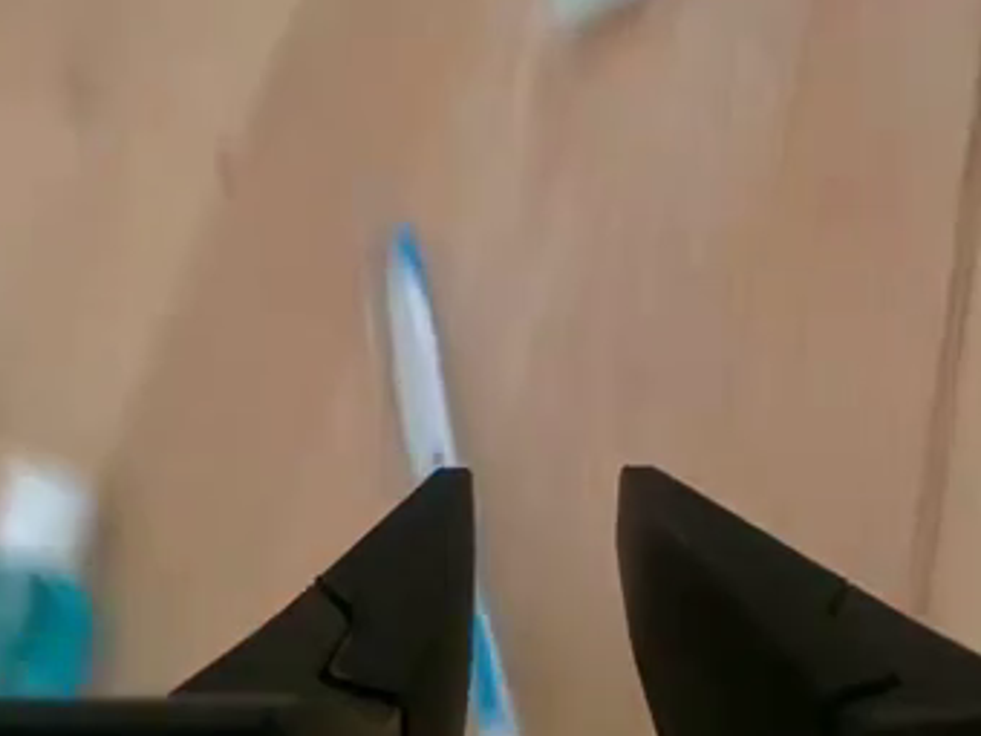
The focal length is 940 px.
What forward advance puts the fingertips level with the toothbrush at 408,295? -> 4.7 in
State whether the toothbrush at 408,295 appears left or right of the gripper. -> left
